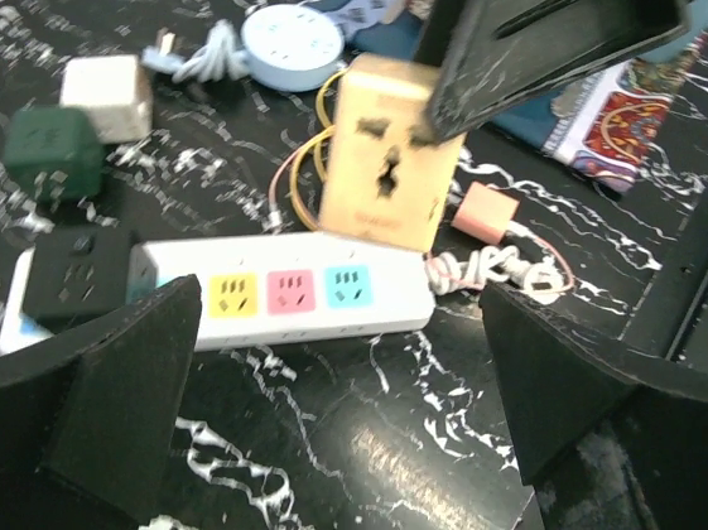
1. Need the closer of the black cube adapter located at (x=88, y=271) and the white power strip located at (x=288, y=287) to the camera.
black cube adapter
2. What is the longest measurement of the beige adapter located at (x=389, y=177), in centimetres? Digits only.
7.0
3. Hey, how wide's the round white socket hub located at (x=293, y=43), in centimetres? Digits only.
9.8
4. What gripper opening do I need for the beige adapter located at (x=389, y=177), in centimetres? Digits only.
4.6
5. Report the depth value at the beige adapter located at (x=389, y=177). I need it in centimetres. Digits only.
18.5
